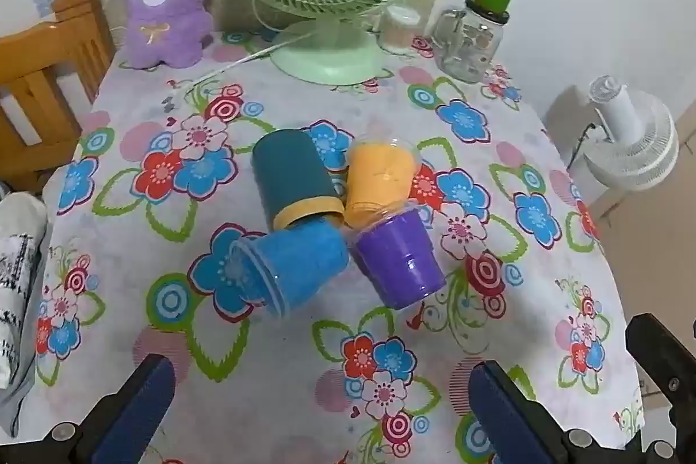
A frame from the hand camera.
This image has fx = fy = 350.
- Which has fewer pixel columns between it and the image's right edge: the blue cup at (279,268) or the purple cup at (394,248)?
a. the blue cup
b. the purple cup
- b. the purple cup
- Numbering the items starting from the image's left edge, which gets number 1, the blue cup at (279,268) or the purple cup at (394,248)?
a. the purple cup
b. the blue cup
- b. the blue cup
